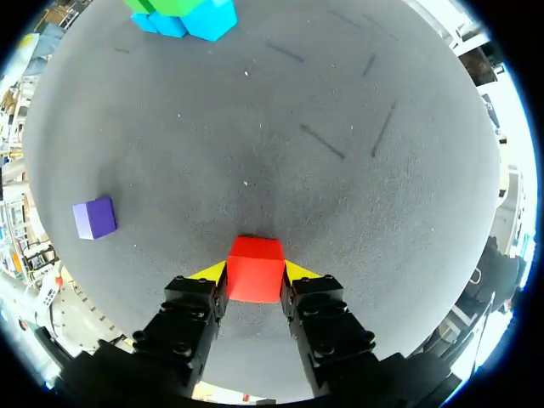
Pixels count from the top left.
(1) Tell me the distance from the viewpoint to point [168, 195]. I need it in cm. A rough figure will do.
Solution: 11 centimetres
(2) How far from the camera would you say point [114, 127] is? I need it in cm. A rough figure will do.
Solution: 11 centimetres
(3) quick q: point [199, 172] under 20 centimetres from the cam? (Y/N)
Solution: Y
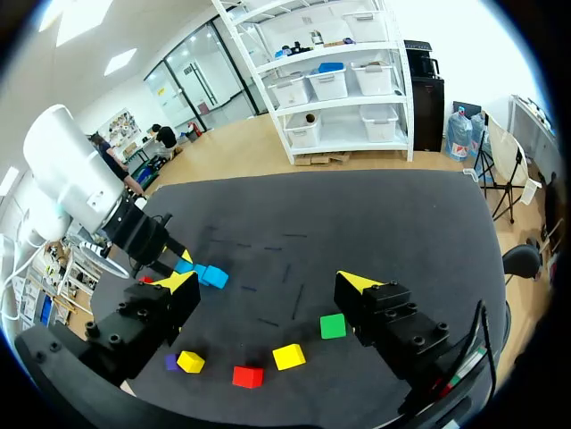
(4) Tell me the distance from the viewpoint to point [143, 140]. I need it in cm. A rough figure will do.
Solution: 325 centimetres
(5) How far from the camera would you say point [296, 158] is? I need it in cm. A rough figure will do.
Solution: 177 centimetres
(6) quick q: point [222, 160] under 100 centimetres from the cam? (Y/N)
Solution: N
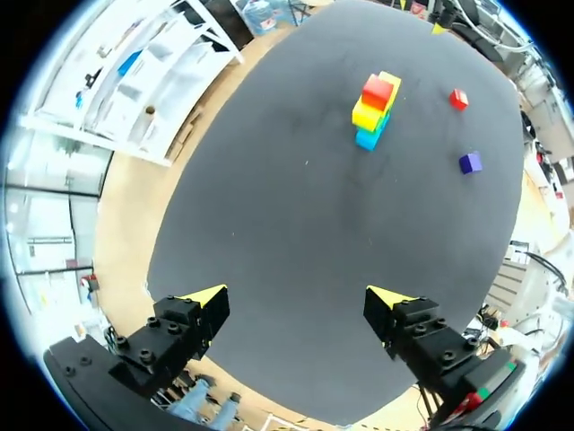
(7) Tell me the distance from the viewpoint to point [353, 74]. I need it in cm. A rough figure will do.
Solution: 28 centimetres
(8) How far from the camera would you say point [428, 235] is? I need it in cm. A rough figure will do.
Solution: 24 centimetres
(9) quick q: point [317, 250] under 20 centimetres from the cam? (Y/N)
Solution: N
